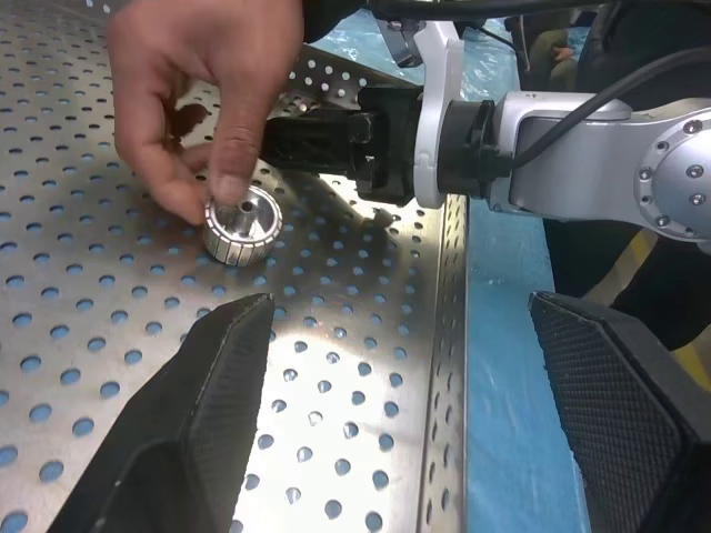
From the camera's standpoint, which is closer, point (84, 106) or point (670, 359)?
point (670, 359)

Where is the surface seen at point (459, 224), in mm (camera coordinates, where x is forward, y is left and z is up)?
(231, -55, 25)

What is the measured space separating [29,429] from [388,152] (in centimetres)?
18.1

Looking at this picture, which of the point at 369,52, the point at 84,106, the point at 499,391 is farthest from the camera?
the point at 369,52

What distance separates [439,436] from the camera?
15.8 cm

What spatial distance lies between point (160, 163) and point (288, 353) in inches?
4.16

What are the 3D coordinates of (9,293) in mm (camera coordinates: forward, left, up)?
(167, 137, -9)

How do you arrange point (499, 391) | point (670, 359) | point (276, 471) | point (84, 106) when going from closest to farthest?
point (670, 359) → point (276, 471) → point (499, 391) → point (84, 106)

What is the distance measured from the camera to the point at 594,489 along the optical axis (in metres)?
0.07

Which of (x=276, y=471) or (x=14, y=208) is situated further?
(x=14, y=208)

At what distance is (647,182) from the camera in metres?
0.18

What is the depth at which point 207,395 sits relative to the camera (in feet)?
0.21

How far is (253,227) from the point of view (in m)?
0.21

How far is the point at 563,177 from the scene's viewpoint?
0.20 m

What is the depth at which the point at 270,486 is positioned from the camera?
143 millimetres

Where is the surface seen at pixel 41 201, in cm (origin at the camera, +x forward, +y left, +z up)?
(20.4, 15.1, 3.3)

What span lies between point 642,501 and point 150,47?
0.21m

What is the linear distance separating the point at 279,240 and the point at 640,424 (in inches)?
7.41

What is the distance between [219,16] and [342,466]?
0.18 m

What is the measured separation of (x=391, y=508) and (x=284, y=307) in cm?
9.3

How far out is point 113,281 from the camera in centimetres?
18.5

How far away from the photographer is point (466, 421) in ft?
0.46

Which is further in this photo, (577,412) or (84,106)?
(84,106)
